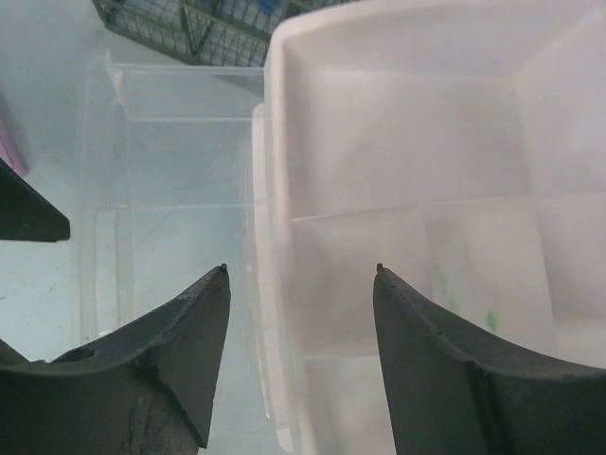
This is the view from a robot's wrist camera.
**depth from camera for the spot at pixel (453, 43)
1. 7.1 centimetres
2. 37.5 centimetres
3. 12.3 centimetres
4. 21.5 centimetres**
4

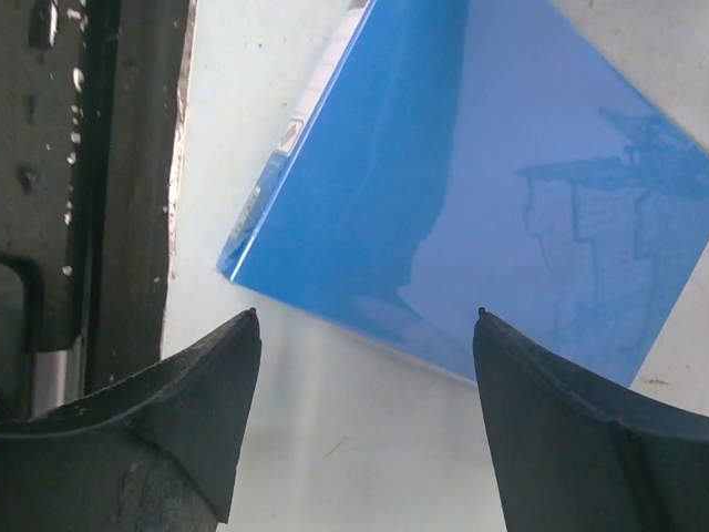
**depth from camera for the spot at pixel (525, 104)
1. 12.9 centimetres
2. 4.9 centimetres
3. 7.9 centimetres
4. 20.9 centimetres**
4

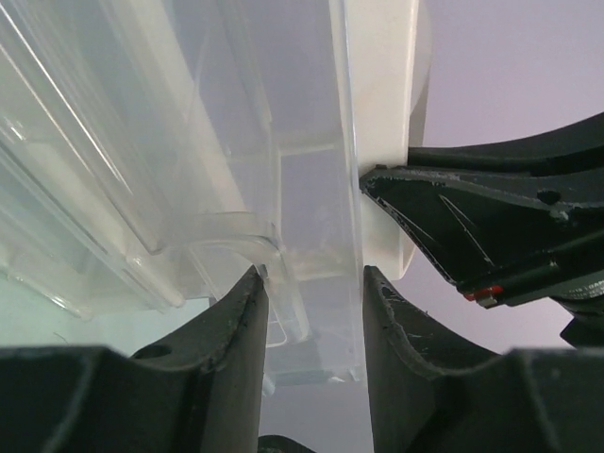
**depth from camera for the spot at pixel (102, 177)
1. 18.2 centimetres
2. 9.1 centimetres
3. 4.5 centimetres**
1

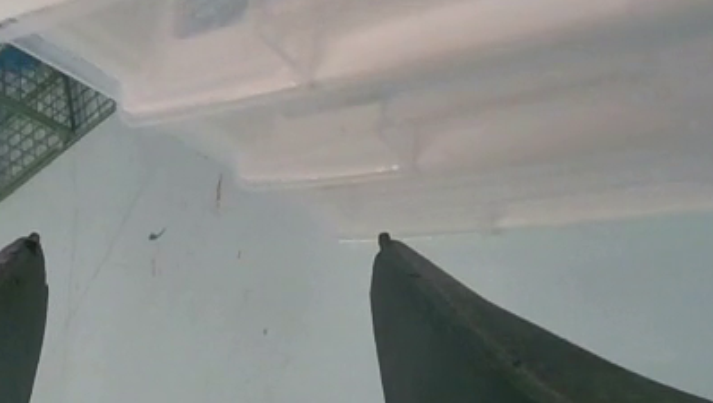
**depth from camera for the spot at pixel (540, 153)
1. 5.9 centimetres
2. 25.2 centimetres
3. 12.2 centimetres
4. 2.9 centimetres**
2

